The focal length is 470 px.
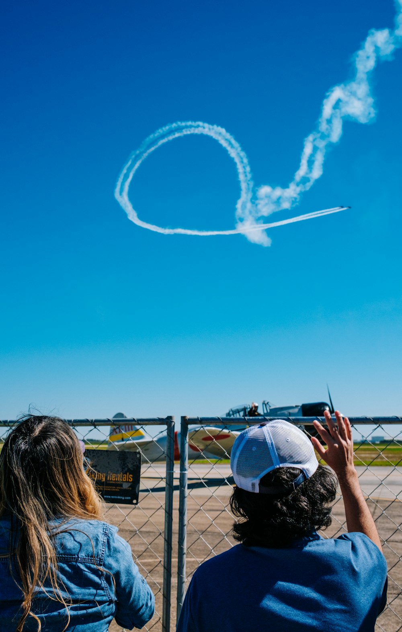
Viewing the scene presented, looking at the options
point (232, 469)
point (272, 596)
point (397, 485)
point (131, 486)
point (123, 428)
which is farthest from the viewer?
point (123, 428)

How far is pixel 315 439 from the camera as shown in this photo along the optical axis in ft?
5.83

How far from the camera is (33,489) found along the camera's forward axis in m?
1.69

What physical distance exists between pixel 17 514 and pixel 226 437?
828 inches

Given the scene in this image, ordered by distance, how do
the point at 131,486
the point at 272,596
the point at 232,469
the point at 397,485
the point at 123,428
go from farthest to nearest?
the point at 123,428
the point at 397,485
the point at 131,486
the point at 232,469
the point at 272,596

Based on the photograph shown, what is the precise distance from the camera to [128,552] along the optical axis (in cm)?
177

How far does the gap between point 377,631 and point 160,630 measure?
185 cm

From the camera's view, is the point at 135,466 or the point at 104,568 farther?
the point at 135,466

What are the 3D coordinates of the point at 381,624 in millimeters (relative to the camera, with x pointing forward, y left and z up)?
(4195, -1626, -2771)

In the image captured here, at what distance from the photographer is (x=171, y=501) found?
9.84ft

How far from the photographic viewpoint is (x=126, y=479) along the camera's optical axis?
297 centimetres

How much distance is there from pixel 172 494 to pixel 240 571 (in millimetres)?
1691

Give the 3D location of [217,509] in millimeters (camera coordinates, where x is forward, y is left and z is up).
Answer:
(11453, -410, -4740)

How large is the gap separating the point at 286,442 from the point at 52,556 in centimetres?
88

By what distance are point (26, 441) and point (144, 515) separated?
387 inches

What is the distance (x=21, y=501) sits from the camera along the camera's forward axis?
1640mm

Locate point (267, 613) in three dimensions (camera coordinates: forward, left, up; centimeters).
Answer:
(130, -19, -83)

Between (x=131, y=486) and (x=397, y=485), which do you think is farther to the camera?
(x=397, y=485)

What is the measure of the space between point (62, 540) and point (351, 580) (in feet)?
3.16

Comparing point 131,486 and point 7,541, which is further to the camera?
point 131,486

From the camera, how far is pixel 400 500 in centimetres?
1376

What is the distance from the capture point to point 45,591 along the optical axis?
1.57 m

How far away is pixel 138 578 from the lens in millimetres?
1778
